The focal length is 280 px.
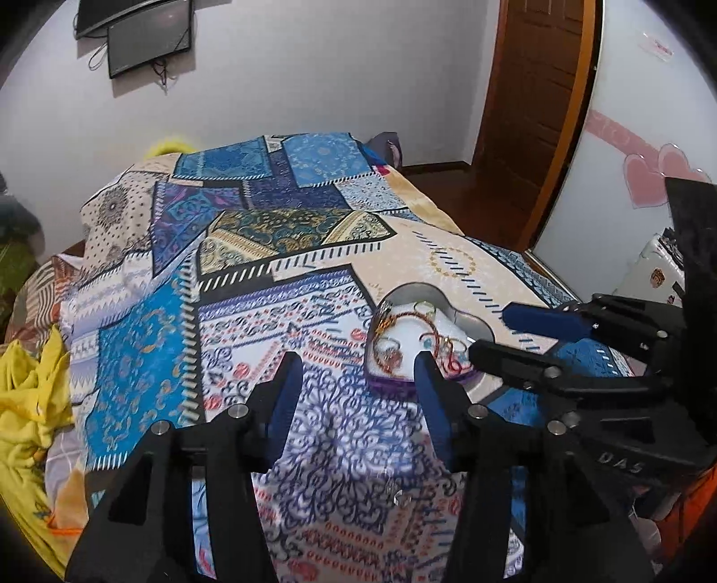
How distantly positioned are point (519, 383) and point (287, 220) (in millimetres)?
314

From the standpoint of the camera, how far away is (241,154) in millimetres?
654

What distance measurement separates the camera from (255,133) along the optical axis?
3.801ft

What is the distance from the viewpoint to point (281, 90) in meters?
1.06

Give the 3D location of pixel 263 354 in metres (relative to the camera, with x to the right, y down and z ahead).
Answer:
(-0.083, 0.057, 0.226)

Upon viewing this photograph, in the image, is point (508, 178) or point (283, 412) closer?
point (283, 412)

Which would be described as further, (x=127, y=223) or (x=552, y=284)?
(x=127, y=223)

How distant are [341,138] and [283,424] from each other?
756mm

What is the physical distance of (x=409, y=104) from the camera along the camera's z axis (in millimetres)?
1438

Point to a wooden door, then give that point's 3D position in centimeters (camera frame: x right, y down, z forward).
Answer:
(533, 90), at (112.7, -127.9, 114.9)

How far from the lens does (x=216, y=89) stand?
2.916ft

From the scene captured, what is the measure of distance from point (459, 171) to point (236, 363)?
2288 mm

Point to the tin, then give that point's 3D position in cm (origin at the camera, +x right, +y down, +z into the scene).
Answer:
[482,325], at (9.7, 2.9, 20.0)

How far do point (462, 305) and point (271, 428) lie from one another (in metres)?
0.22

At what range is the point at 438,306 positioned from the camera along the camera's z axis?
233 millimetres

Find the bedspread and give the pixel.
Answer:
[278, 278]

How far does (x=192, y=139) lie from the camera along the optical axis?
1.00 metres

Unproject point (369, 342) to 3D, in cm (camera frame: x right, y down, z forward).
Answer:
(0.8, 4.0, 20.2)

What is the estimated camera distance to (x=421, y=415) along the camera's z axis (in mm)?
185

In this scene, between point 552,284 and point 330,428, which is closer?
point 330,428
